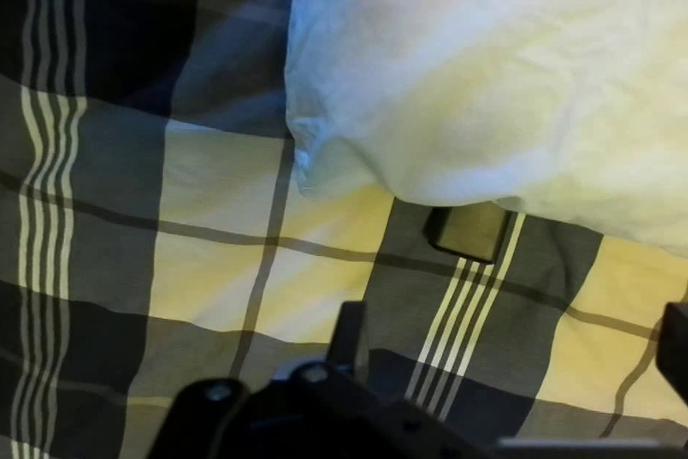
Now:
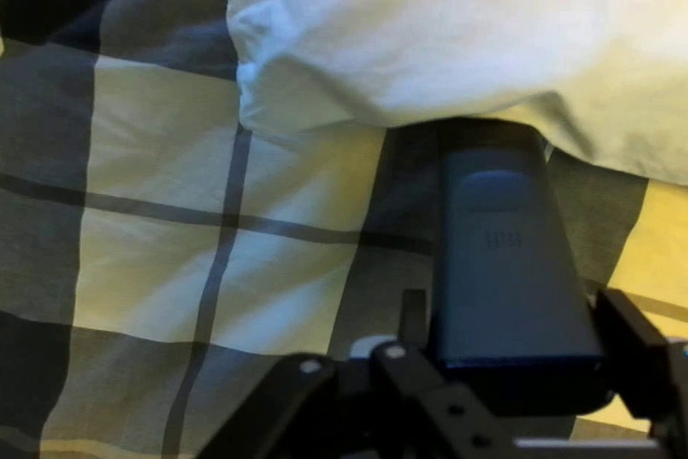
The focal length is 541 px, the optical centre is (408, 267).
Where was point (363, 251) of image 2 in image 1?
[379, 268]
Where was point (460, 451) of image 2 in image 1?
on the gripper
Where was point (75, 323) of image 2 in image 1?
[151, 314]
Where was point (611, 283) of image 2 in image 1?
[570, 301]
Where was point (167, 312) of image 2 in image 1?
[222, 308]
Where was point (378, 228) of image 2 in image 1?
[391, 252]
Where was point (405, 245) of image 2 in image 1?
[410, 268]
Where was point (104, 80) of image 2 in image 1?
[173, 138]
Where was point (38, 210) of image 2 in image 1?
[120, 231]
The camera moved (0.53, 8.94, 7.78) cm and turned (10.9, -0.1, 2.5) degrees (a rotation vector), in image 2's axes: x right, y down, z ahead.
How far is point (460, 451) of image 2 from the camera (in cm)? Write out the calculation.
Same point in image 1: it moves with the camera, so can't triangulate
Depth by eye: about 8.5 cm
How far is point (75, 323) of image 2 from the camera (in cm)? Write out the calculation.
Same point in image 1: (151, 314)
Lens distortion: small
With the camera's turn undone = (151, 314) rotated by (-10.9, 0.1, -2.5) degrees = (147, 432)
Shift in y = 432 - 323 = 109 px
Pixels from centre = 432 - 267 = 165 px
Depth = (focal length * move down - pixels from centre * move ahead) / shift = (541 * 8.94 - 165 * 7.78) / 109 = (4836.54 - 1283.7) / 109 = 3552.84 / 109 = 32.6 cm
